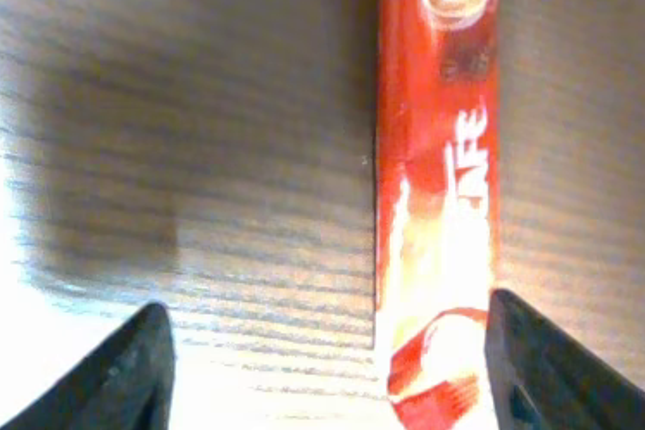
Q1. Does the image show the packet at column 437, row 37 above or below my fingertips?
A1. Above.

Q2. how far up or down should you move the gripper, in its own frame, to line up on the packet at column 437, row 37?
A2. 0.045 m up.

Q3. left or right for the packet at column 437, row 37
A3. Right.

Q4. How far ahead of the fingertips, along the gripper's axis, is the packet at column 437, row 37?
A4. Roughly 0.033 m.

